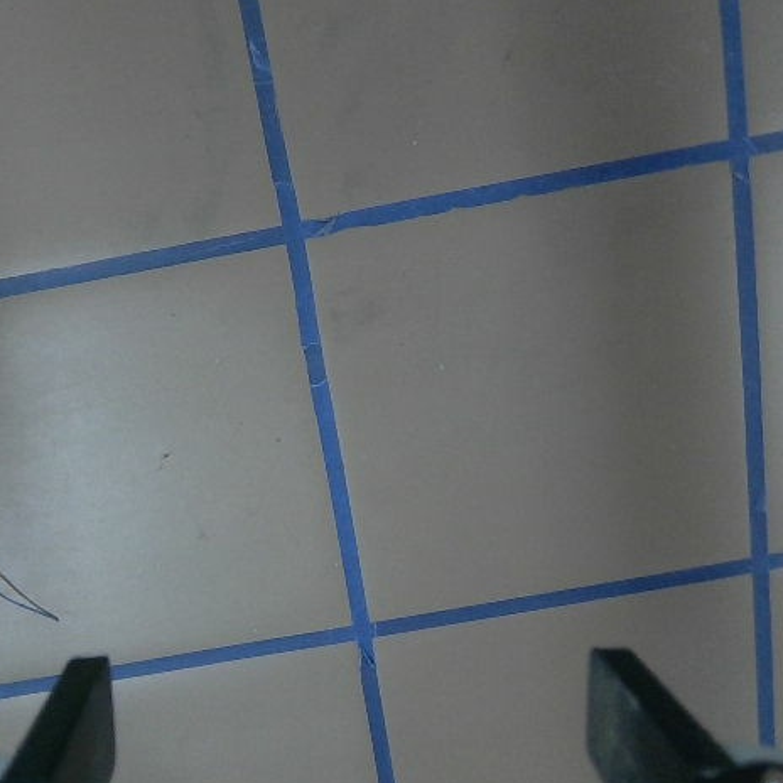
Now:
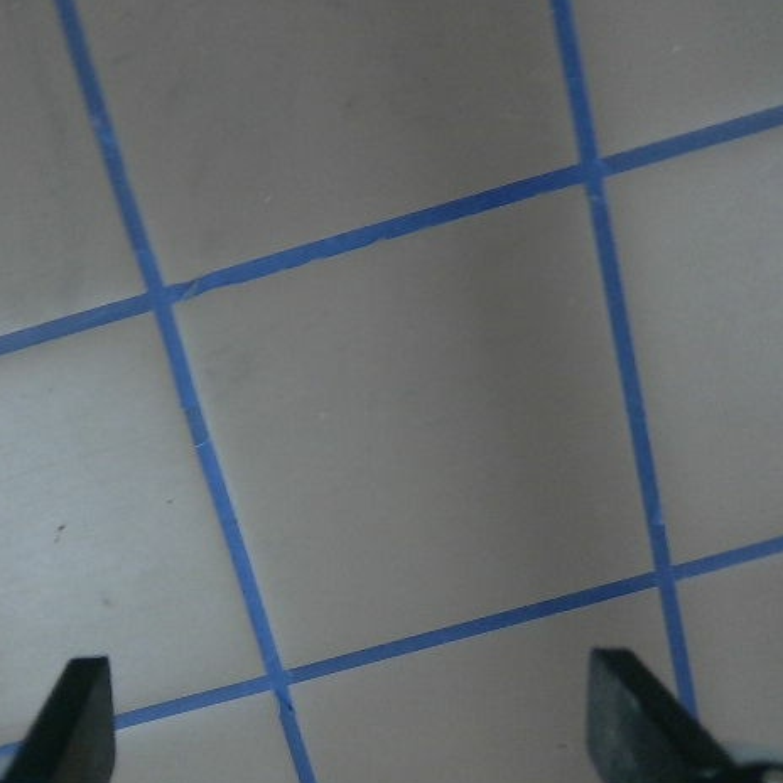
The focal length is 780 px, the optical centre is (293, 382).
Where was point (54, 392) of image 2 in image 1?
[177, 317]
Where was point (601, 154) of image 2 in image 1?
[751, 132]
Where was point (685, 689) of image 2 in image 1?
[764, 680]
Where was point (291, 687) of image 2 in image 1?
[375, 640]
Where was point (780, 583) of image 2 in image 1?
out of view
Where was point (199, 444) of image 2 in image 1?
[314, 384]
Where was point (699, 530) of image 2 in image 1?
out of view
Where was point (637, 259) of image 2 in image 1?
[773, 240]
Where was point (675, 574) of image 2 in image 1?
[771, 563]
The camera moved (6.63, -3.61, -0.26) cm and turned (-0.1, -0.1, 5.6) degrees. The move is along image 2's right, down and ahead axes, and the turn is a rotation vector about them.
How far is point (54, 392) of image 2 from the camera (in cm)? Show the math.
In image 1: (177, 317)
Lens distortion: small
With the camera's turn undone = (177, 317) rotated by (0.1, 0.1, -5.6) degrees = (173, 327)
Disparity in x = 173 - 54 = 119 px
Pixels from centre = 173 - 293 = -120 px
Depth = (focal length × move right - pixels from centre × move ahead) / disparity = (780 × 6.63 - (-120) × (-0.26)) / 119 = (5171.4 - 31.2) / 119 = 5140.2 / 119 = 43.2 cm
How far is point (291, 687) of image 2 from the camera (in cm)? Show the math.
In image 1: (375, 640)
Lens distortion: small
With the camera's turn undone = (375, 640) rotated by (0.1, 0.1, -5.6) degrees = (401, 629)
Disparity in x = 401 - 291 = 110 px
Pixels from centre = 401 - 293 = 108 px
Depth = (focal length × move right - pixels from centre × move ahead) / disparity = (780 × 6.63 - 108 × (-0.26)) / 110 = (5171.4 - (-28.08)) / 110 = 5199.48 / 110 = 47.3 cm
